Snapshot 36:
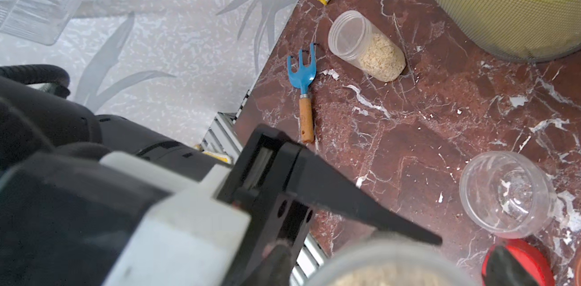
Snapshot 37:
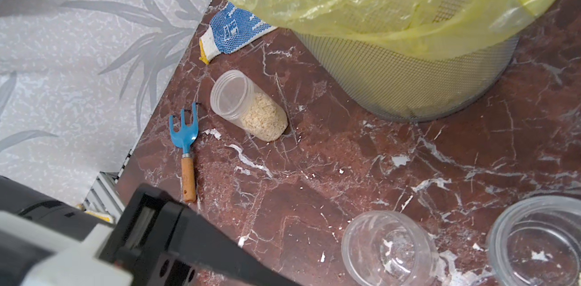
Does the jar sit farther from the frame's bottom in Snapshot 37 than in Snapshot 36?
no
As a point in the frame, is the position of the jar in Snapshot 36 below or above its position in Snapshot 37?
above
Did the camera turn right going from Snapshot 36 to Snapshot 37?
yes
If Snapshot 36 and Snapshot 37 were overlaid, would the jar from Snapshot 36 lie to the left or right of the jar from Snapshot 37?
right
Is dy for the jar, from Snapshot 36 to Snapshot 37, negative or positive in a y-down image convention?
positive
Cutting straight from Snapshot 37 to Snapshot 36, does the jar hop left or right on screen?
right
